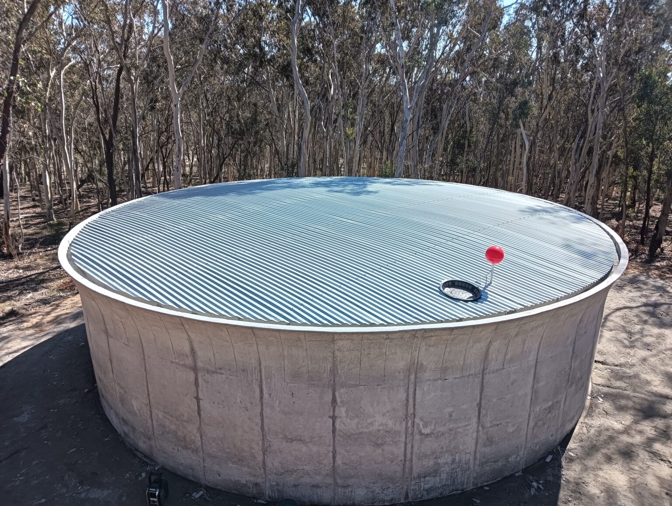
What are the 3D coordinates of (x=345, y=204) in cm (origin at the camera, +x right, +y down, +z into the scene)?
(21, -102, 930)

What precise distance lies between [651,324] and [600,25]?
15165 mm

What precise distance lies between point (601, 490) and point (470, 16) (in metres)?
20.9

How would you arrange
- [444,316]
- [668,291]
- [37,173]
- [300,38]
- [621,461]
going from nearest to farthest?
1. [444,316]
2. [621,461]
3. [668,291]
4. [300,38]
5. [37,173]

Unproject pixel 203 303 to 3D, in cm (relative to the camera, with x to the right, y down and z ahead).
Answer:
(-169, 65, 561)

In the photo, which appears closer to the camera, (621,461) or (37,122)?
(621,461)

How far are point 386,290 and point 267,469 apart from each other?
2.89m

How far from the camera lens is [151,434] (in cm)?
663

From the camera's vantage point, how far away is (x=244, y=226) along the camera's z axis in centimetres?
805

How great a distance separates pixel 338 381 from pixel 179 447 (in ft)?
8.93

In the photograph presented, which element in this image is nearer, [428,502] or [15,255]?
[428,502]

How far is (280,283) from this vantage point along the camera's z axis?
6105 mm

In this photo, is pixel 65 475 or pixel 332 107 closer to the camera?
pixel 65 475

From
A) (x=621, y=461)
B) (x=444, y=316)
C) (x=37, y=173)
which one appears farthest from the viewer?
(x=37, y=173)

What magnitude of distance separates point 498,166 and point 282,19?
685 inches

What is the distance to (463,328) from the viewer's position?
5219 mm

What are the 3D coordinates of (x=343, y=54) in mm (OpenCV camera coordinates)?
(420, -10889, 24156)

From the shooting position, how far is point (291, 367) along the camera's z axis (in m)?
5.47

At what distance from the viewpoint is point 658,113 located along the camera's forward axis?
15375 millimetres

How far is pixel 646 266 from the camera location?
16.3 meters

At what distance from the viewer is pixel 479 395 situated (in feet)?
19.5

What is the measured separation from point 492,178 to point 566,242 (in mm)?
27727

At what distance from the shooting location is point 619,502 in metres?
6.03
